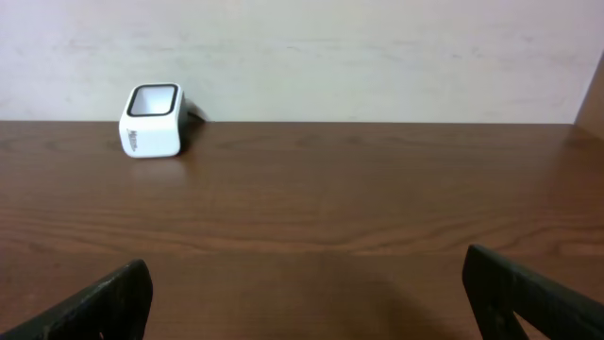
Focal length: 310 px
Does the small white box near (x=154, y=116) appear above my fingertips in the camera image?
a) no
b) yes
b

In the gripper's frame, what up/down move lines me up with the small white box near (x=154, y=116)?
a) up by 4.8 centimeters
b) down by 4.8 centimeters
b

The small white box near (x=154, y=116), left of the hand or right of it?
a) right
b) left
b

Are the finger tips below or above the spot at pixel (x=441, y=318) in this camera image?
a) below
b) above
b

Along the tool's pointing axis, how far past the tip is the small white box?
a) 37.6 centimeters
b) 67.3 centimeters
a

